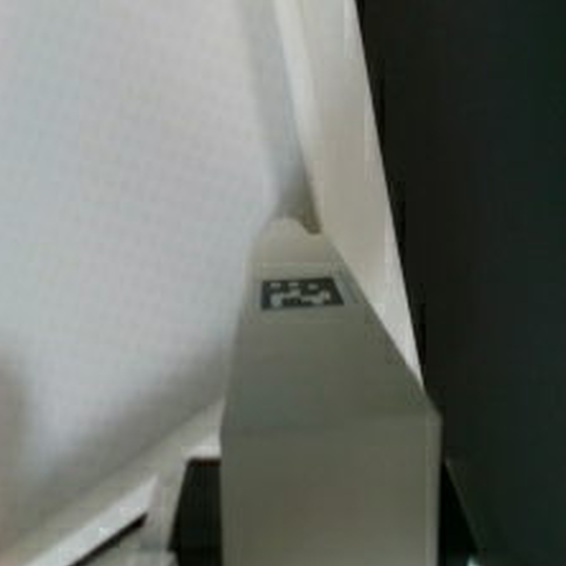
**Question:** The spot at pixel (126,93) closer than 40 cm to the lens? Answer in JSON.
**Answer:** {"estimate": true}

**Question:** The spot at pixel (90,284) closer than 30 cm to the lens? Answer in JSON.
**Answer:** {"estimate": true}

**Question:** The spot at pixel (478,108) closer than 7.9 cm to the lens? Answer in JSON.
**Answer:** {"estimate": false}

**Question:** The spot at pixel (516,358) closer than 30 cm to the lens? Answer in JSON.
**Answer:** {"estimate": true}

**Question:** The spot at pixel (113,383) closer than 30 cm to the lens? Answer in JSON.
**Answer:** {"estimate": true}

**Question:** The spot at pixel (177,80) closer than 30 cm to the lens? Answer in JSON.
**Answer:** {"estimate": true}

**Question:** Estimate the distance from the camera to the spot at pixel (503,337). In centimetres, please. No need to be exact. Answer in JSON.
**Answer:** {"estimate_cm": 20}

